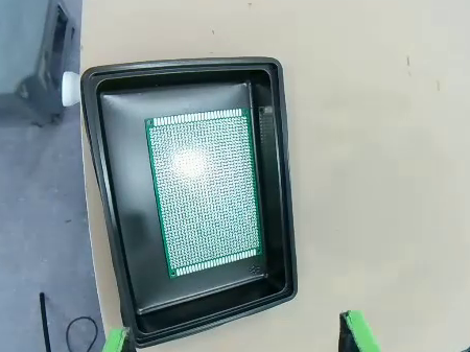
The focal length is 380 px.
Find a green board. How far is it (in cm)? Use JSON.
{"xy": [202, 151], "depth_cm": 27.6}
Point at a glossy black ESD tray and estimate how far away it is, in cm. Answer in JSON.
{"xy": [165, 308], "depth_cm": 28.3}
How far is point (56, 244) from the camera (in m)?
1.046
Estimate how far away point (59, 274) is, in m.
1.062
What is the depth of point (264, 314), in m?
0.331
